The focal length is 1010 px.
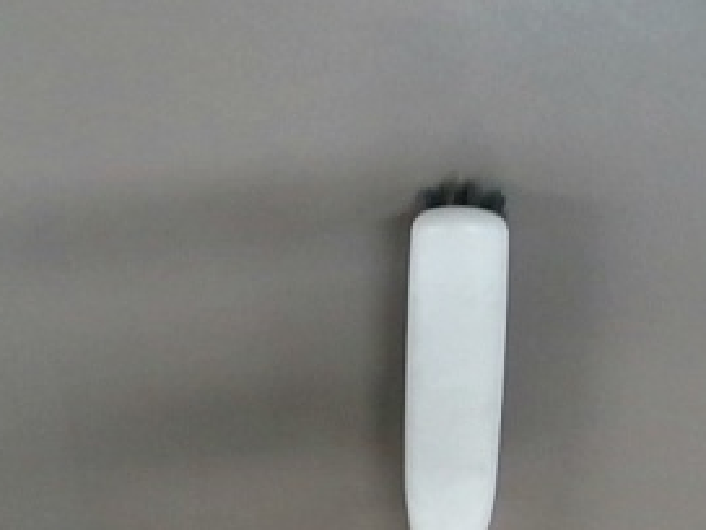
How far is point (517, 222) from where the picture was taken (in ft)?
1.414

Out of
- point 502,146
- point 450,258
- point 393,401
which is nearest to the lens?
point 450,258

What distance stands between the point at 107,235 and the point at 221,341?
6.9cm

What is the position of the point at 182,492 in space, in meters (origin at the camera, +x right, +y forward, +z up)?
(-0.079, 0.474, -0.107)

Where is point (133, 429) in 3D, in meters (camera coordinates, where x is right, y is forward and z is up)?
(-0.101, 0.470, -0.077)

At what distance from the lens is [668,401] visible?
439 mm

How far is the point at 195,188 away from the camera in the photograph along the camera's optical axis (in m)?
0.443

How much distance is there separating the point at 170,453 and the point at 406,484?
11.7cm

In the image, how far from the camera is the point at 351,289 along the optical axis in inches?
17.51

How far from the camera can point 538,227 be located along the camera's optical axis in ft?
1.412

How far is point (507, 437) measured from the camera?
0.451 m

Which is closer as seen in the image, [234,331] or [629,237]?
[629,237]

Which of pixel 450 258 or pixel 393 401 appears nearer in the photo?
pixel 450 258

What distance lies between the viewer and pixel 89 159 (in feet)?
1.463

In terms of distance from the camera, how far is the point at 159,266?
45.2 cm

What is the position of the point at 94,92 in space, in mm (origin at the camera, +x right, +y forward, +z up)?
(-111, 440, 74)

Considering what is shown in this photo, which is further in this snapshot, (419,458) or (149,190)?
(149,190)

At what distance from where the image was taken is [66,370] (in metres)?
0.468

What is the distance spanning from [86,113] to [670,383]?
11.07 inches

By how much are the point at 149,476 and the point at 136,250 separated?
10.8cm

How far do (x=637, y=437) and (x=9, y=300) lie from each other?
0.291 m

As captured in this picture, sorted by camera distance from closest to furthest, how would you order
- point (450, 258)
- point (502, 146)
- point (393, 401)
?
1. point (450, 258)
2. point (502, 146)
3. point (393, 401)

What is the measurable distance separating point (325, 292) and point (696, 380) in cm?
16.8
